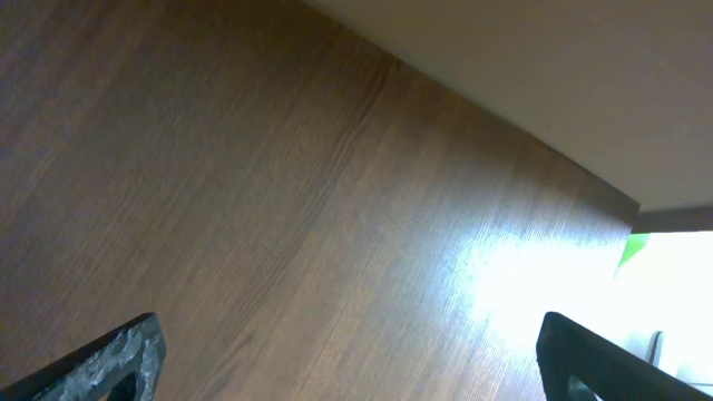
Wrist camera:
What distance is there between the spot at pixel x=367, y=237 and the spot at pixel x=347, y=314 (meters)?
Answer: 0.090 m.
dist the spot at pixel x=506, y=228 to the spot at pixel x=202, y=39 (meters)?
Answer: 0.435 m.
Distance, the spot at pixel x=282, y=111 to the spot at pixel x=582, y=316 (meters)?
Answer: 0.454 m.
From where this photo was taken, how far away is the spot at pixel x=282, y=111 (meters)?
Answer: 0.427 m.
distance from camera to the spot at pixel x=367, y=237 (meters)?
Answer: 0.424 m.
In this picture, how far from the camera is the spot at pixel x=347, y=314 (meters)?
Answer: 0.410 m.
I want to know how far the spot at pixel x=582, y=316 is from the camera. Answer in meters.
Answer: 0.456 m.
